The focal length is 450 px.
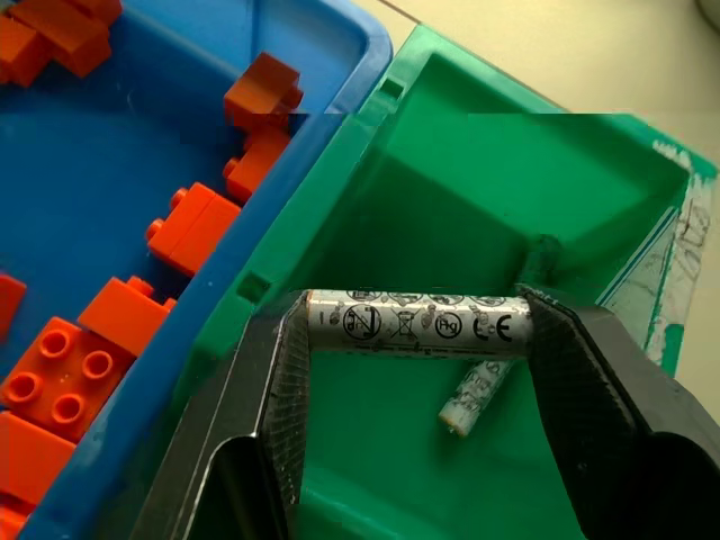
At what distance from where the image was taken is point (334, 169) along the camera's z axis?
131 millimetres

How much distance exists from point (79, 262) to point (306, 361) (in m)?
0.12

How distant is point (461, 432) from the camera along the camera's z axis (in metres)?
0.18

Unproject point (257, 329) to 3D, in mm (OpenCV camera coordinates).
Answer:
(-17, 10, 78)

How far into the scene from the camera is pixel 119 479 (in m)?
0.10

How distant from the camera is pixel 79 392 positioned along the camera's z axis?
0.14 m

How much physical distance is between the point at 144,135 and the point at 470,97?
0.14 m

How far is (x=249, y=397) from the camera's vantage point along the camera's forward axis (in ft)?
0.21

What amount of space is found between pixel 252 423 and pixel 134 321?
0.11 meters

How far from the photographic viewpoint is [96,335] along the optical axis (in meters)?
0.15

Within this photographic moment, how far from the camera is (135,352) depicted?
0.15 m

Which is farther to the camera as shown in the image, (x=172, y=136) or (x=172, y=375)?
(x=172, y=136)

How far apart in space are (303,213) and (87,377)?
89mm

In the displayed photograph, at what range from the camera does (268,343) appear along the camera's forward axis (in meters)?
0.07

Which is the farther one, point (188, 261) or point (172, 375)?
point (188, 261)

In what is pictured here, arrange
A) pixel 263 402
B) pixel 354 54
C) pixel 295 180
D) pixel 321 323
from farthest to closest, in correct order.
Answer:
1. pixel 354 54
2. pixel 295 180
3. pixel 321 323
4. pixel 263 402

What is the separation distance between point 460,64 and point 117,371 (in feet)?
0.53

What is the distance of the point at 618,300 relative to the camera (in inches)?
6.32

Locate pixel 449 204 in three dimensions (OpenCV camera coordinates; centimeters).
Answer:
(4.6, -3.2, 21.6)

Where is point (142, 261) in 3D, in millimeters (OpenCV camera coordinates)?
(-83, -3, 173)

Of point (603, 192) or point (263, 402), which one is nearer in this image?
point (263, 402)

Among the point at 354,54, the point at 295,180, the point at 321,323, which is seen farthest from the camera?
the point at 354,54
